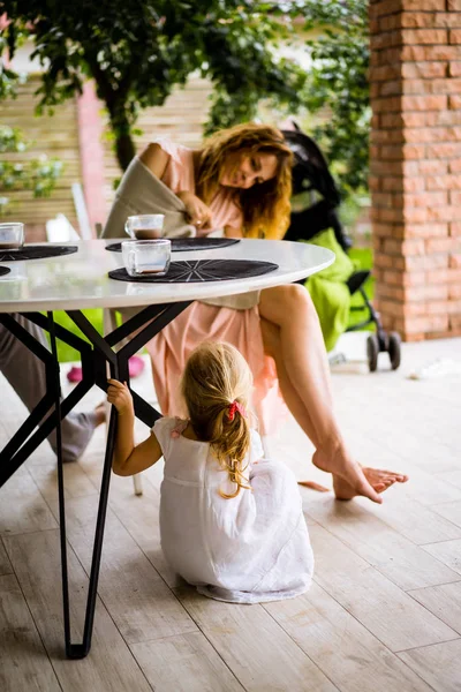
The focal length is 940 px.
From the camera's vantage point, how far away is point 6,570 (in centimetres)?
220

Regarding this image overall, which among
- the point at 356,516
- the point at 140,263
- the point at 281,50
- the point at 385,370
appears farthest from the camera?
the point at 281,50

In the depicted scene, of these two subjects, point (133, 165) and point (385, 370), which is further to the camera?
point (385, 370)

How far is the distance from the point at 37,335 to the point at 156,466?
549 millimetres

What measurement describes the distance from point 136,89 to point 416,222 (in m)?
1.52

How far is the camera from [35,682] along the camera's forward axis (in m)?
1.70

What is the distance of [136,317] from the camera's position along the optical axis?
2.01 metres

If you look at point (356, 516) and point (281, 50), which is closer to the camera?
point (356, 516)

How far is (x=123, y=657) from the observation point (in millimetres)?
1764

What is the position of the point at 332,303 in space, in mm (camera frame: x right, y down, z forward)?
(436, -180, 4004)

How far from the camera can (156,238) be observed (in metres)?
2.22

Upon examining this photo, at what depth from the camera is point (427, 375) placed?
3.83 meters

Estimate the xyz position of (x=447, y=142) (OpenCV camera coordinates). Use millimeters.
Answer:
(1016, -951, 4379)

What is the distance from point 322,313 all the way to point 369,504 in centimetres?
163

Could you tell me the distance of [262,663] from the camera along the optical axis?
1.71m

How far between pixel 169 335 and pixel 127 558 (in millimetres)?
637

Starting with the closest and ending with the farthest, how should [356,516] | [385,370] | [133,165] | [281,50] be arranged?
[356,516]
[133,165]
[385,370]
[281,50]

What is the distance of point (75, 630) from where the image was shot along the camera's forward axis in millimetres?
1881

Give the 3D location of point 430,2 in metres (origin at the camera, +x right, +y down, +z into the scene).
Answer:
(0.90, -1.55, 4.24)

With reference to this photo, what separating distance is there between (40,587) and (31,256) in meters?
0.78

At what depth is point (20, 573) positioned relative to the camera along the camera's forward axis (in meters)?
2.17

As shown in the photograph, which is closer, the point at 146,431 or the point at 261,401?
the point at 261,401

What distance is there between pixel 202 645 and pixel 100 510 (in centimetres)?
35
